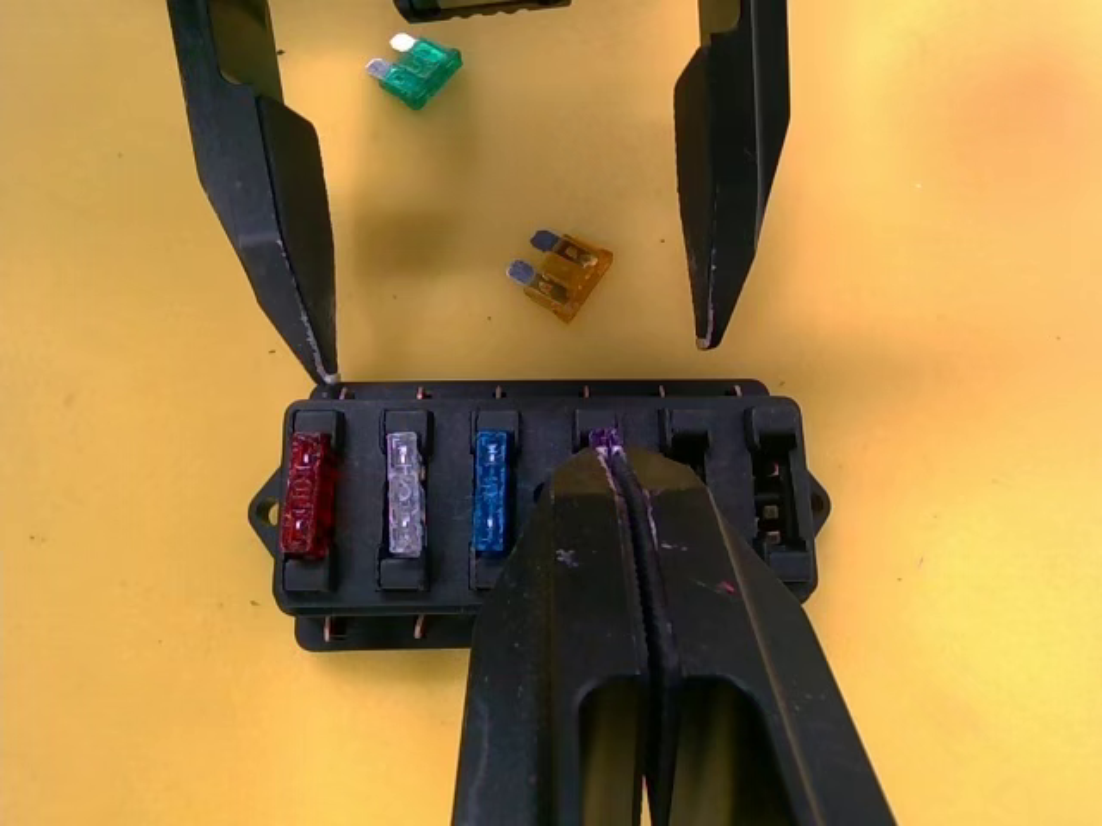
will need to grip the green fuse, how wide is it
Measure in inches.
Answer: Approximately 0.6 inches.
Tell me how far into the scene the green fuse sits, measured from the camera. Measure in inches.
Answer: Approximately 6.1 inches.
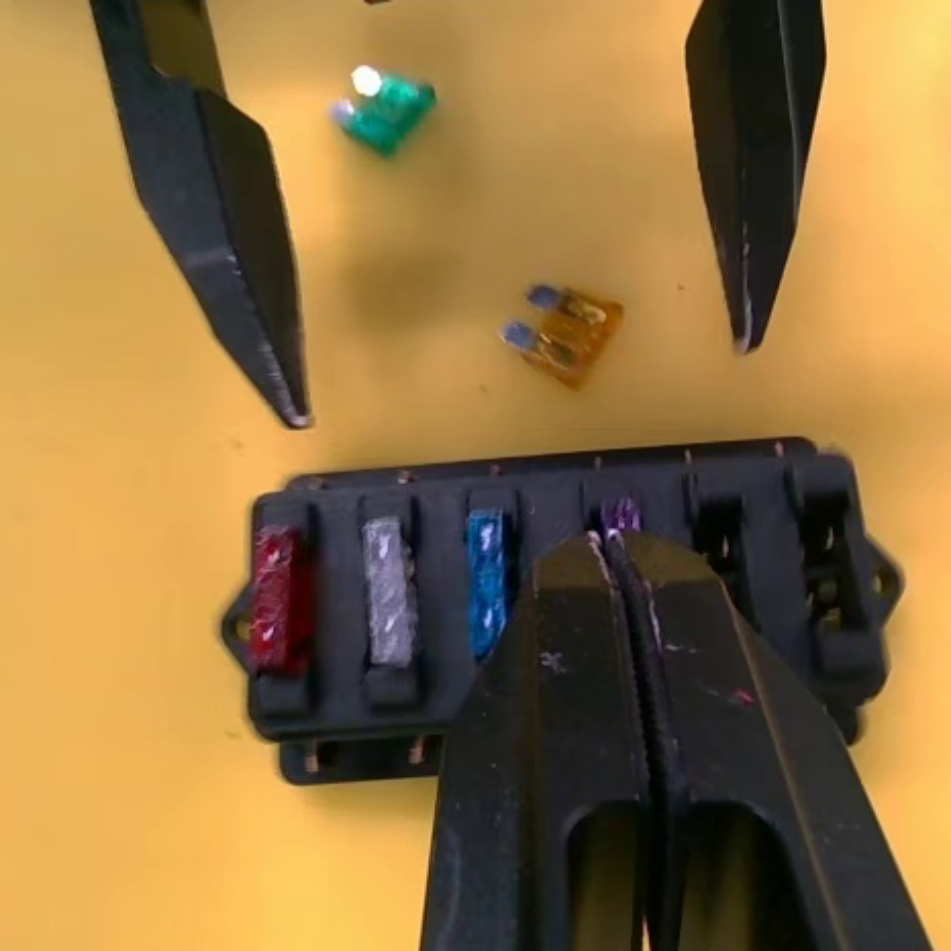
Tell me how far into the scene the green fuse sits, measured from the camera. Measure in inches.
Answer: Approximately 6.3 inches.
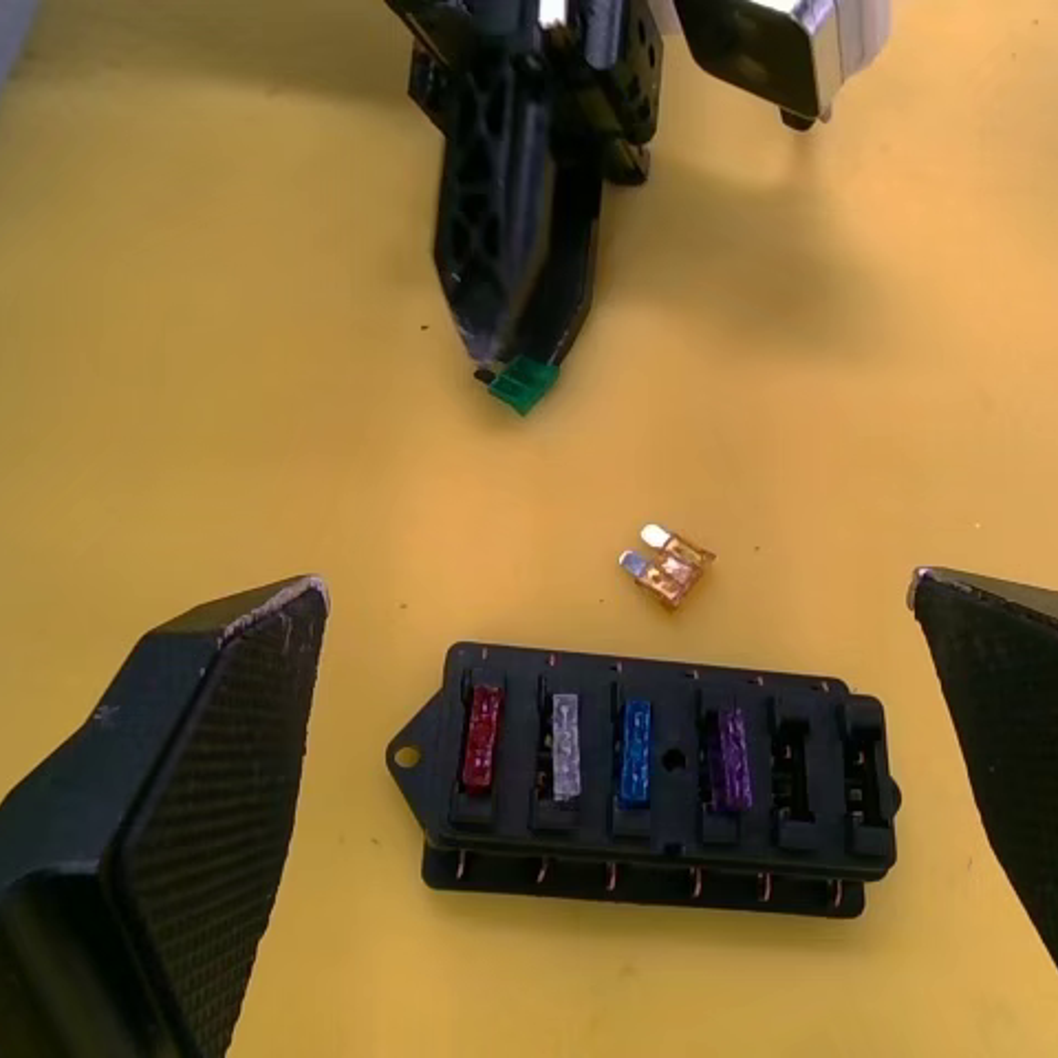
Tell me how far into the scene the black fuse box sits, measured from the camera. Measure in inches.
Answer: Approximately 6.5 inches.
